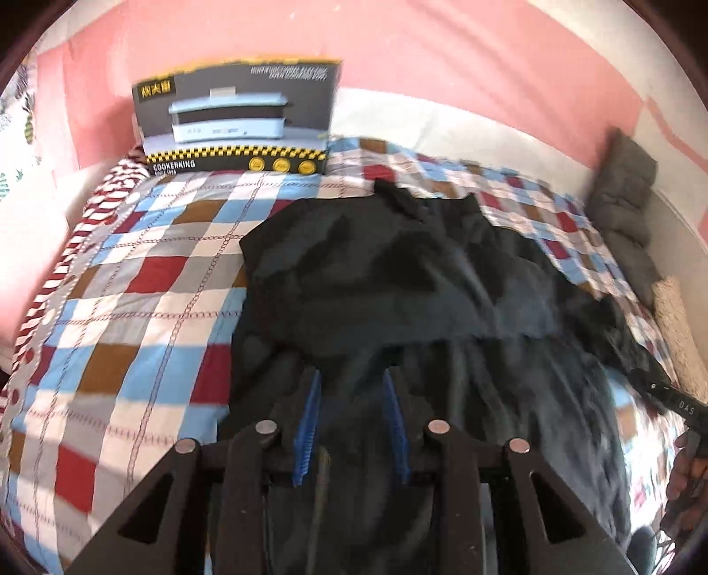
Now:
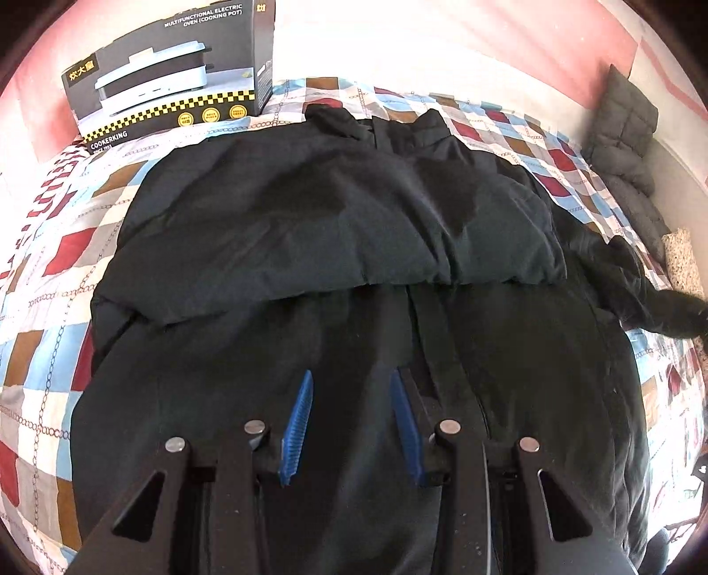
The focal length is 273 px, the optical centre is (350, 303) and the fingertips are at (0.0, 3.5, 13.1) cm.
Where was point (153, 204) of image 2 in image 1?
[280, 261]
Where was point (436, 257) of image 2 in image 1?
[483, 321]
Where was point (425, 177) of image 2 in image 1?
[474, 264]
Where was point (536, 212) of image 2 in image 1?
[544, 288]
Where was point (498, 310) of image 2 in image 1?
[516, 355]
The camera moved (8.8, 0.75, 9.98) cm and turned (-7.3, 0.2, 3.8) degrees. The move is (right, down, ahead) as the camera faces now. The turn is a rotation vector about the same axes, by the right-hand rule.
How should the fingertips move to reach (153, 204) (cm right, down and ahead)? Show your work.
Same point in image 1: (280, 261)
Lens distortion: too large to triangulate
Estimated depth ≈ 17.6 cm
Right of the camera ≈ -16.8 cm
Down from the camera ≈ -8.5 cm
Offset = (right, down, depth) - fingertips = (-16.8, -8.5, 17.6) - (0.0, 3.5, 13.1) = (-16.8, -12.0, 4.5) cm
Between the fingers? no
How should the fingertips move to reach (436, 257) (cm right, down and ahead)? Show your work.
Same point in image 1: (483, 321)
Lens distortion: too large to triangulate
Estimated depth ≈ 17.1 cm
Right of the camera ≈ 5.7 cm
Down from the camera ≈ -3.1 cm
Offset = (right, down, depth) - fingertips = (5.7, -3.1, 17.1) - (0.0, 3.5, 13.1) = (5.7, -6.6, 4.0) cm
Between the fingers? no
